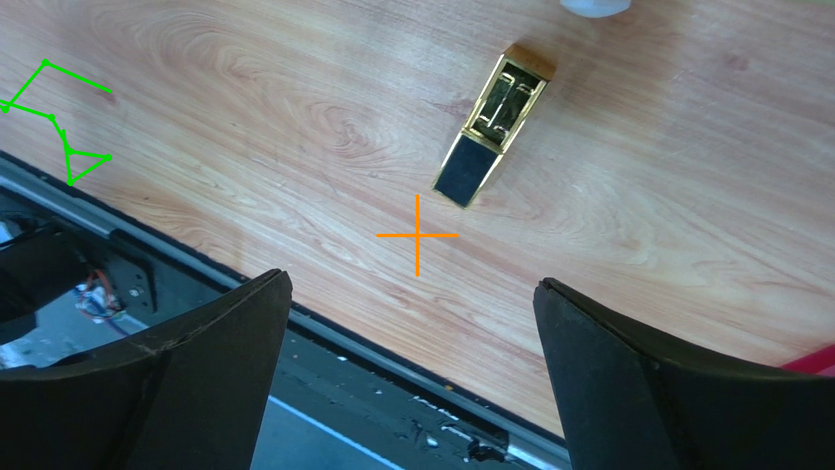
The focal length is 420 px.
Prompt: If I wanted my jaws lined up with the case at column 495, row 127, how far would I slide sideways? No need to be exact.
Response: 37 mm right

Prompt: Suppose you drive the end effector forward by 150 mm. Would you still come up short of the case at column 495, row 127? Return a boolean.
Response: false

